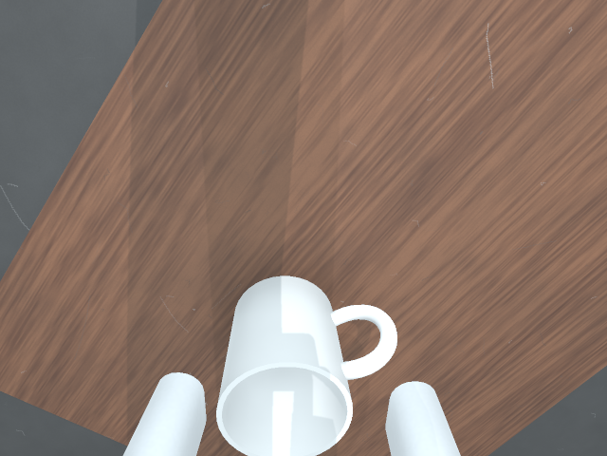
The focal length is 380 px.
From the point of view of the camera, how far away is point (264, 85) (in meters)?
0.220

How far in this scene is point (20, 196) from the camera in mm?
240

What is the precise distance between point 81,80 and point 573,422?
1.560 feet

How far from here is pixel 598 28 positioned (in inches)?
8.61

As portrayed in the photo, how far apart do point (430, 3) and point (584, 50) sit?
9.8 cm

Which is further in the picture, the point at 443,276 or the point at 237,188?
the point at 443,276

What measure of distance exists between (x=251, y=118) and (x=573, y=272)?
25.7 centimetres

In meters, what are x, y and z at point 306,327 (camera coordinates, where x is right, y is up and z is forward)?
(0.002, -0.058, 0.221)

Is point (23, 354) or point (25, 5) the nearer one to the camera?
point (25, 5)

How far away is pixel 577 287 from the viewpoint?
28.8 cm

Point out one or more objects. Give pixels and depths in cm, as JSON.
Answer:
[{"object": "mug", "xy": [292, 394], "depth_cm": 26.1}]

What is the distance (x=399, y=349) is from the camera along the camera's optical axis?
30.2 cm

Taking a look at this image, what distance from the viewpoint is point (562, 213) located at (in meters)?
0.263

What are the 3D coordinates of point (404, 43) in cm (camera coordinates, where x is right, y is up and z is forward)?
(5.7, 10.5, 21.6)

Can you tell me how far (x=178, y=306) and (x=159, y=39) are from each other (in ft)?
0.569

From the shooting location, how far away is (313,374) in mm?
269

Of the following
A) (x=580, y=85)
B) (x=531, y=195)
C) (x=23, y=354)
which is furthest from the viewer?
(x=23, y=354)

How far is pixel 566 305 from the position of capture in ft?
0.966
